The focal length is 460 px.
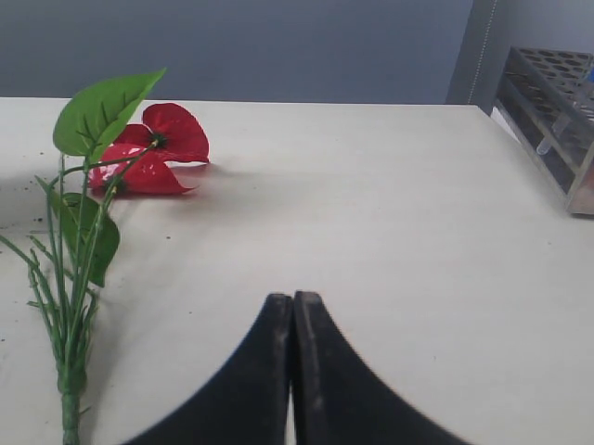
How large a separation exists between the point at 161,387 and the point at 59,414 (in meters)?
0.059

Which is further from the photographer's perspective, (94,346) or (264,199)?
(264,199)

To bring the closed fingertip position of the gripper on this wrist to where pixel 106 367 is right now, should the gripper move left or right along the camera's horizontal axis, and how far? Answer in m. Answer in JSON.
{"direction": "left", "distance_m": 0.124}

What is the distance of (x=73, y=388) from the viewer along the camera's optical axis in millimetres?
276

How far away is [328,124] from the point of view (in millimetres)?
623

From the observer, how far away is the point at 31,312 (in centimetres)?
33.6

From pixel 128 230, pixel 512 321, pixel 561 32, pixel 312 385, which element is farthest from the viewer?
pixel 561 32

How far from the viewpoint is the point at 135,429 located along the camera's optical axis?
272mm

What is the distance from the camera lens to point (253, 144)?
56.7 cm

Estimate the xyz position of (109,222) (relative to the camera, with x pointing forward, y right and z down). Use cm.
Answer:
(40.6, -16.4, 1.6)

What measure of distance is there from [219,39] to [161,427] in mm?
955

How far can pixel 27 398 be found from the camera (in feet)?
0.930

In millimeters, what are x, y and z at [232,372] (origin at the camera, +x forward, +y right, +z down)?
(79, -11, 29)

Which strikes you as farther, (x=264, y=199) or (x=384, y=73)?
(x=384, y=73)

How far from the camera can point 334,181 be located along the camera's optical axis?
0.508 metres

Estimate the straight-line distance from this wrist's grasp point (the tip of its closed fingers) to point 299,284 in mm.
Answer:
258

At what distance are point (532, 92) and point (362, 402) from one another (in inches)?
23.78

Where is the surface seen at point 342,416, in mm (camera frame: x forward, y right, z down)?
(65, 7, 30)

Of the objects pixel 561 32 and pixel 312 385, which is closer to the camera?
pixel 312 385

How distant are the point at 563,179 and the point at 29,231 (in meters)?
0.532

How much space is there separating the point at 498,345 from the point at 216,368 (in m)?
0.204

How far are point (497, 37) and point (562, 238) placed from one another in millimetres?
828

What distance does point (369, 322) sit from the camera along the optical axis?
348mm

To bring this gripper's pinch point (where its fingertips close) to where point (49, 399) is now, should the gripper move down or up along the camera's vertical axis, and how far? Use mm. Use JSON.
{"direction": "down", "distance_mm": 89}

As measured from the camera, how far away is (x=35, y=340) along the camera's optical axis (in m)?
0.318

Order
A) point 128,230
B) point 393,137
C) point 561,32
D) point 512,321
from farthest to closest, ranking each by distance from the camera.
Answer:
point 561,32, point 393,137, point 128,230, point 512,321

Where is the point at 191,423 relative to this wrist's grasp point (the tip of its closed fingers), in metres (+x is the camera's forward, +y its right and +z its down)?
(-0.057, -0.014, -0.002)
